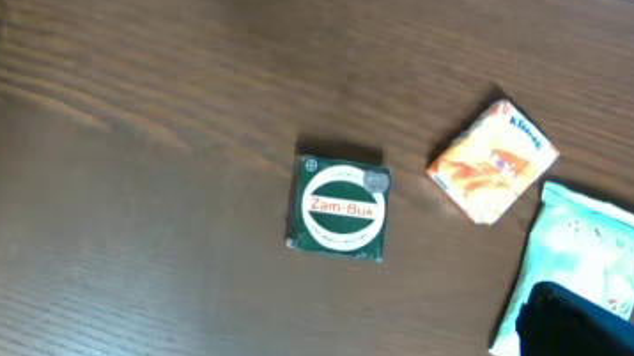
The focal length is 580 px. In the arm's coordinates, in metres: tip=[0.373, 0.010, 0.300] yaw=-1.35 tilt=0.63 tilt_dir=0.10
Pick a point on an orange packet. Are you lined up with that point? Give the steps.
Orange packet: pixel (503, 154)
Going straight down, the gripper lands at: (196, 236)
Error right in the image ≈ 0.208 m
Error up in the image ≈ 0.056 m
Image right, in the arm's axes = (cos(yaw), sin(yaw)) = (cos(-1.35), sin(-1.35)) = (0.219, -0.976)
Image up, in the arm's axes = (-sin(yaw), cos(yaw)) = (0.976, 0.219)
Move = error right × image right + error up × image up = 0.208 × (0.219, -0.976) + 0.056 × (0.976, 0.219) = (0.100, -0.191) m
New position = tip + move = (0.373, 0.010) + (0.100, -0.191) = (0.473, -0.181) m
Distance to move = √(0.100² + (-0.191)²) = 0.216 m
Lined up (within 0.02 m)? 0.216 ≥ 0.02, so no
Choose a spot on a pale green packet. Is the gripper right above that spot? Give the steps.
Pale green packet: pixel (590, 238)
Going straight down, the gripper lands at: (196, 236)
Error right in the image ≈ 0.269 m
Error up in the image ≈ 0.000 m
Image right, in the arm's axes = (cos(yaw), sin(yaw)) = (cos(-1.35), sin(-1.35)) = (0.219, -0.976)
Image up, in the arm's axes = (-sin(yaw), cos(yaw)) = (0.976, 0.219)
Move = error right × image right + error up × image up = 0.269 × (0.219, -0.976) + 0.000 × (0.976, 0.219) = (0.059, -0.263) m
New position = tip + move = (0.373, 0.010) + (0.059, -0.263) = (0.432, -0.253) m
Distance to move = √(0.059² + (-0.263)²) = 0.270 m
Lined up (within 0.02 m)? 0.270 ≥ 0.02, so no
